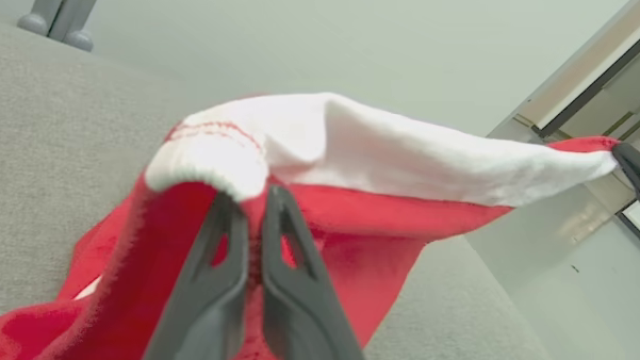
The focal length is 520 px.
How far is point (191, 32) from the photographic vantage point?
821 mm

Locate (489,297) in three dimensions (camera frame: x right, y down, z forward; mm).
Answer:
(197, 139, 655)

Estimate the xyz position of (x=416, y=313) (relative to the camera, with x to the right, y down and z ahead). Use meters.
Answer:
(0.088, 0.124, 0.507)

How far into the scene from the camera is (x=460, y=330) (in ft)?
1.786

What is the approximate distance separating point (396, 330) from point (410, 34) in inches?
27.36

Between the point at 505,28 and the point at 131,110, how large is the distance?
88.8 centimetres

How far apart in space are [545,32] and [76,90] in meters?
1.030

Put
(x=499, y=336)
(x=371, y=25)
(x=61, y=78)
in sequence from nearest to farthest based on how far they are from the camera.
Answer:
(x=61, y=78), (x=499, y=336), (x=371, y=25)

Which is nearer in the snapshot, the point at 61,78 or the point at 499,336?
the point at 61,78

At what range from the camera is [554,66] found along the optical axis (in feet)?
4.060

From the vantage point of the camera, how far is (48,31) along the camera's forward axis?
2.349ft

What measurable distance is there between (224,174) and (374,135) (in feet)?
0.186

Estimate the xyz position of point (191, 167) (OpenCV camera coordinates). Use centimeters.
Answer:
(-2.3, -0.2, 9.2)

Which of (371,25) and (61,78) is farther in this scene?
(371,25)

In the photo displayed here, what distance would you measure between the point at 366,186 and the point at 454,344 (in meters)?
0.411

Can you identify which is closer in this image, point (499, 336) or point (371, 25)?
point (499, 336)

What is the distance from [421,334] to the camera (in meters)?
0.486

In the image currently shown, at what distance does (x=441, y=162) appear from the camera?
16.0 centimetres

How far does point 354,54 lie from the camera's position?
99.5 centimetres

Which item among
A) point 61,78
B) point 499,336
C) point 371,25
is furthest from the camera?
point 371,25

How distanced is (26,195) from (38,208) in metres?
0.011

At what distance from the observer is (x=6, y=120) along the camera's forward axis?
0.323m

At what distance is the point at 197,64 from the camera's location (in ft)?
2.848
